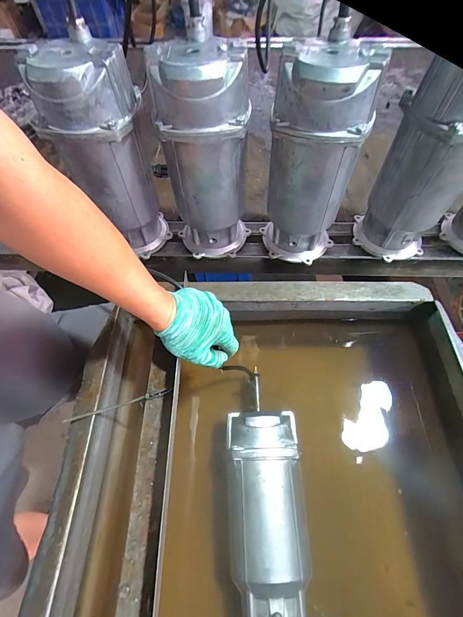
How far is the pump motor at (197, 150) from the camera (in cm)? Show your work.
Edges: (188, 12), (208, 258)
Physical size: about 39.0 cm
Size in the image = sqrt((208 - 188)^2 + (258 - 12)^2) = 247 px
Focal length: about 290 px
Depth = focal length * physical size / size in the image = 290 * 39.0 / 247 = 45.8 cm
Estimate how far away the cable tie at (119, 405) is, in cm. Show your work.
Edges: (64, 423), (172, 389)
Physical size: about 16.3 cm
Size in the image = sqrt((172 - 64)^2 + (423 - 389)^2) = 113 px
Depth = focal length * physical size / size in the image = 290 * 16.3 / 113 = 41.8 cm
